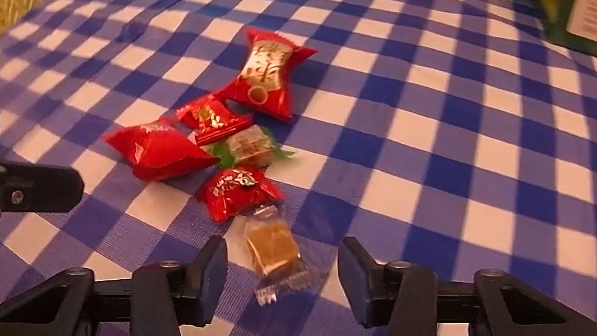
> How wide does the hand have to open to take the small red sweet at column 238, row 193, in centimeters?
about 2.5 centimeters
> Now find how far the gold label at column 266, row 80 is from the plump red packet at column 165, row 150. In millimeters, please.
about 78 millimeters
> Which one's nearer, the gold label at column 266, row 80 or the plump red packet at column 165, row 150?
the plump red packet
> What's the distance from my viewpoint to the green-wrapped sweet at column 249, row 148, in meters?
about 0.227 meters
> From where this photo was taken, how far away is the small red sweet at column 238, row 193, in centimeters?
about 20.4 centimeters
